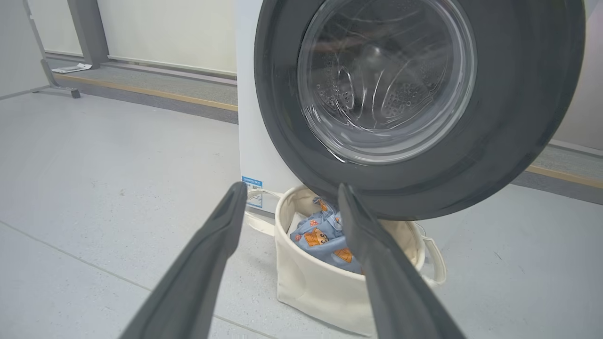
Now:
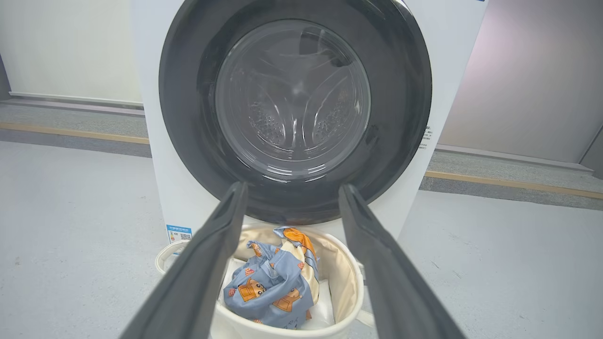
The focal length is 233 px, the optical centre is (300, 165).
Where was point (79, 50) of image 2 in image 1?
[167, 18]
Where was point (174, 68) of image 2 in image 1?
[269, 30]
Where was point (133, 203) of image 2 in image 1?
[209, 158]
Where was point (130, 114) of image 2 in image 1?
[207, 80]
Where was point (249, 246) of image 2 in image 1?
[315, 201]
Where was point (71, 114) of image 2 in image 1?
[158, 77]
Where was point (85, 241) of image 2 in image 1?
[173, 183]
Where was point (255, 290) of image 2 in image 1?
[319, 238]
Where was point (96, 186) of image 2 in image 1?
[179, 140]
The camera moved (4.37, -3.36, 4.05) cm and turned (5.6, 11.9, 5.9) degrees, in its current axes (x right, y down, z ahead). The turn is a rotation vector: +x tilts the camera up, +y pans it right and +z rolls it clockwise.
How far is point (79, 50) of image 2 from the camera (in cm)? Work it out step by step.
In image 1: (167, 18)
Lens distortion: too large to triangulate
Depth ≈ 123.3 cm
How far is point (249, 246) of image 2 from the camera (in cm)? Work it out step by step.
In image 1: (315, 201)
Lens distortion: small
Without the rotation = (315, 201) rotated by (-5.6, -11.9, -5.9) degrees = (271, 226)
Parallax in x = 271 - 249 = 22 px
Pixels from centre = 271 - 300 = -29 px
Depth = (focal length · move right - pixels from centre · move ahead) / parallax = (233 · 4.37 - (-29) · 4.05) / 22 = (1018.21 - (-117.45)) / 22 = 1135.66 / 22 = 51.6 cm
